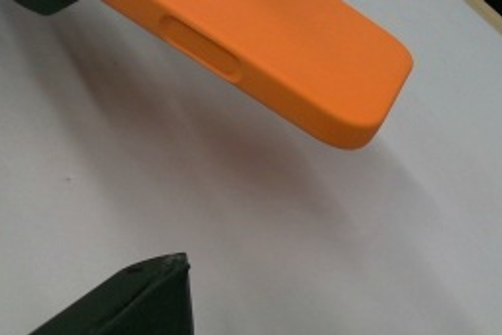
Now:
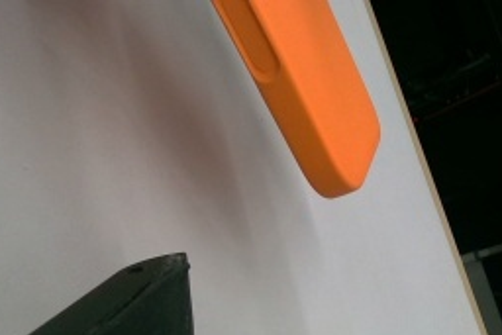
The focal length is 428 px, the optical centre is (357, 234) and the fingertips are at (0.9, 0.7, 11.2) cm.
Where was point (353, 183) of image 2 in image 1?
[368, 122]
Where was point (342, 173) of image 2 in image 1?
[346, 120]
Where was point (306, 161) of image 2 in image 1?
[310, 126]
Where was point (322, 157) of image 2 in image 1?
[321, 116]
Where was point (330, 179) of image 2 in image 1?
[340, 130]
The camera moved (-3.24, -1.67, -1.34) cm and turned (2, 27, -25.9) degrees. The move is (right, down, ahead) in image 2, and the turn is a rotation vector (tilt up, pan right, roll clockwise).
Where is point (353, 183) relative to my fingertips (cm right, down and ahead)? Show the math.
Same point in image 1: (368, 122)
Lens distortion: small
Corrected for the turn = (368, 122) rotated by (-2, -27, 25.9) degrees = (212, 99)
Shift in x = 212 - 353 = -141 px
Pixels from centre = 212 - 357 = -145 px
Depth = (focal length * move right - pixels from centre * move ahead) / shift = (428 * (-3.24) - (-145) * (-1.34)) / (-141) = (-1386.72 - 194.3) / (-141) = -1581.02 / (-141) = 11.2 cm
Right of the camera = (x - centre x) * depth / focal length = (353 - 357) * 11.2 / 428 = -0.1 cm
Down from the camera = (y - centre y) * depth / focal length = (183 - 234) * 11.2 / 428 = -1.3 cm
Offset = (right, down, depth) - fingertips = (-0.1, -1.3, 11.2) - (0.9, 0.7, 11.2) = (-1.0, -2.0, 0.0) cm
Between the fingers? no
